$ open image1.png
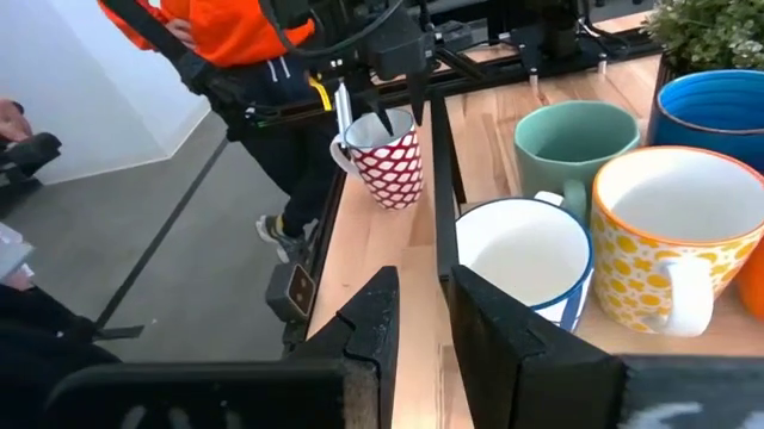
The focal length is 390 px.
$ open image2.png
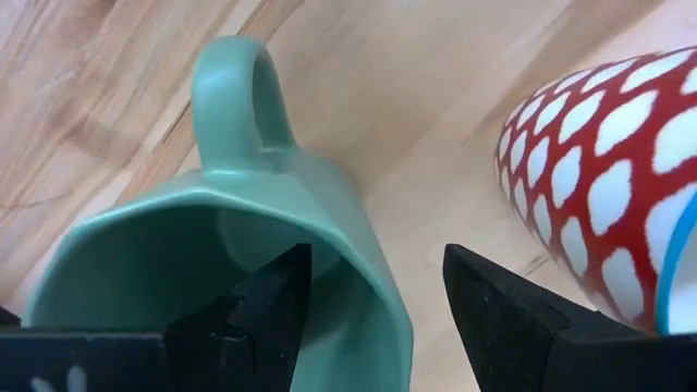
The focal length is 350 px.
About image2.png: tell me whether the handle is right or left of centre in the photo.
left
